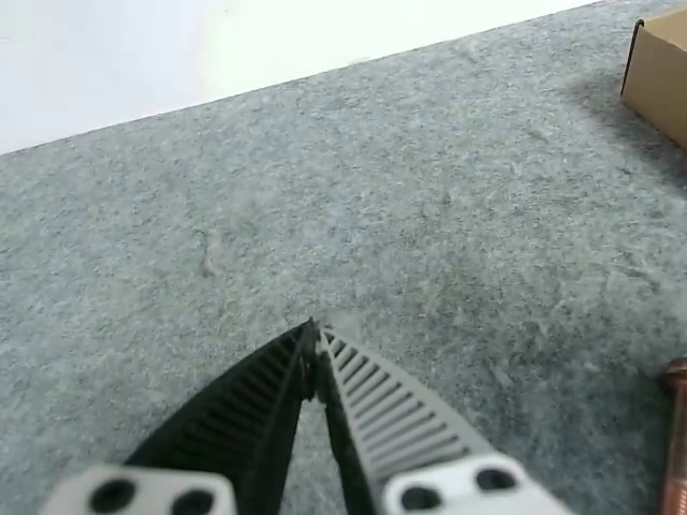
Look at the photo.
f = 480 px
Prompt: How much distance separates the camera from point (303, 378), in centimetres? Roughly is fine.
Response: 12 cm

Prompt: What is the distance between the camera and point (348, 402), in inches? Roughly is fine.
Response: 4 in

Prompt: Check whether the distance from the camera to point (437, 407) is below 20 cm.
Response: yes

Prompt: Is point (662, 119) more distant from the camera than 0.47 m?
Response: no

